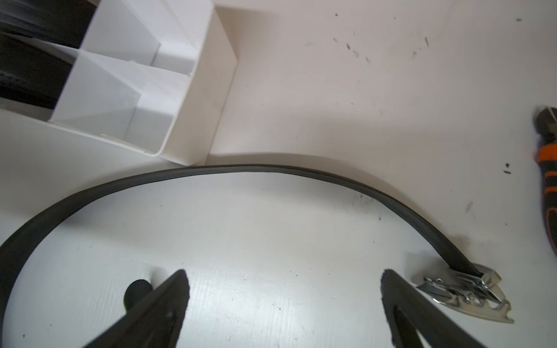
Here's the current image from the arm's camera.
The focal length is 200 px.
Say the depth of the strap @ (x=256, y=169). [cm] 24.4 centimeters
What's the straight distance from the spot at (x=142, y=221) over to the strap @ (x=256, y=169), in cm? 16.1 centimeters
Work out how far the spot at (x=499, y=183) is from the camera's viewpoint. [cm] 22.3 centimeters
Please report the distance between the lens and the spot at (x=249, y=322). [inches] 8.6 inches
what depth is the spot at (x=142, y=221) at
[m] 0.250 meters
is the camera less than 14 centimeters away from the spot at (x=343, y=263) No
